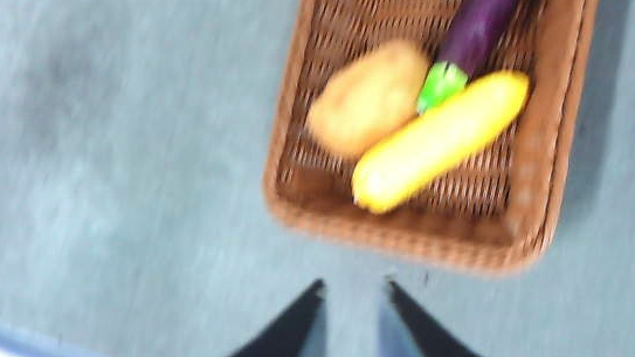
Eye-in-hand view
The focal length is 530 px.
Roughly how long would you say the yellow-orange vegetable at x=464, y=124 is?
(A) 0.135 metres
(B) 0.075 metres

A

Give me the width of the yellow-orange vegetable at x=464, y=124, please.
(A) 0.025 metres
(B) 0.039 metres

B

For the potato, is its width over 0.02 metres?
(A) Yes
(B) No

A

